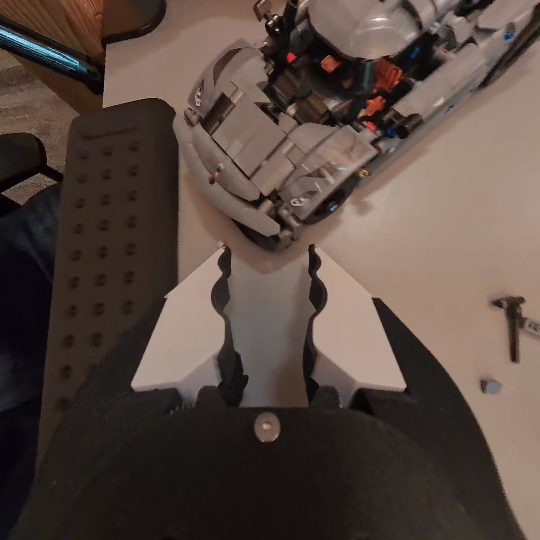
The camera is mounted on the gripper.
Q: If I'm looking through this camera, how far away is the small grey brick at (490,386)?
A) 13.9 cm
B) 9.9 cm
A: A
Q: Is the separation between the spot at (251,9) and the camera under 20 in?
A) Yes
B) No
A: A
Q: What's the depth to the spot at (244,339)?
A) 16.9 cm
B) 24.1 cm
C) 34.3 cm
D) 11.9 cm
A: A
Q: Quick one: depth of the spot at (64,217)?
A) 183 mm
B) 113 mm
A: A
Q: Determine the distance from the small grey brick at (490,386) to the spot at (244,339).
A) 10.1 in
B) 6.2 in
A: B
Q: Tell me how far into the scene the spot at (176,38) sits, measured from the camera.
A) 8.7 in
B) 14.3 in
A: A
